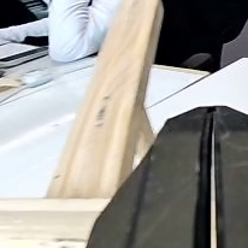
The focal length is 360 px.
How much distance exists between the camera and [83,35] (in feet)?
2.98

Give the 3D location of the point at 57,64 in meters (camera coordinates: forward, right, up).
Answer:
(0.963, -0.162, 0.151)

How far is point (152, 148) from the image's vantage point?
7.7cm

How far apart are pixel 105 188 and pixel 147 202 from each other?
3.79 inches

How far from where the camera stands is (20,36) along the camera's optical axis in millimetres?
1347

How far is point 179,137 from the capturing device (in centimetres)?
7.6

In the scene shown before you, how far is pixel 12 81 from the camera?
85.6cm

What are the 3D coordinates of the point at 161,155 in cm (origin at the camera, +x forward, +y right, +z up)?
(7.3, 0.7, -0.6)

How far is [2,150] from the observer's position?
1.881ft

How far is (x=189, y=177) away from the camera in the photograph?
0.07 meters

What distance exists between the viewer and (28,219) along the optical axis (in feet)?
0.47

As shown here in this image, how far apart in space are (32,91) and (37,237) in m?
0.69

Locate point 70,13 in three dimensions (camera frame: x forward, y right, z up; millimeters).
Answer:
(900, -124, 263)

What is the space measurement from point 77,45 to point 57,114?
317mm

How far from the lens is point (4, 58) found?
112.3 cm
